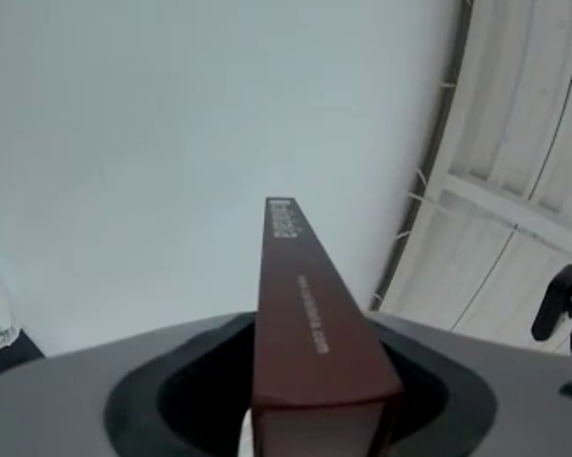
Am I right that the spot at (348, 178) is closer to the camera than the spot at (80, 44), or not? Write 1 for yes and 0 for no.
0
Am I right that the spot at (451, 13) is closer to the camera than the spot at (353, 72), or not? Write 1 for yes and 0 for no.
0
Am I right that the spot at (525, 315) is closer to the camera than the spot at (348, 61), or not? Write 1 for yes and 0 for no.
0
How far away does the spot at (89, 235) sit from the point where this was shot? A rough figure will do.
0.57 m
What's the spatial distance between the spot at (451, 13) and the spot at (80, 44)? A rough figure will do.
1.66 m
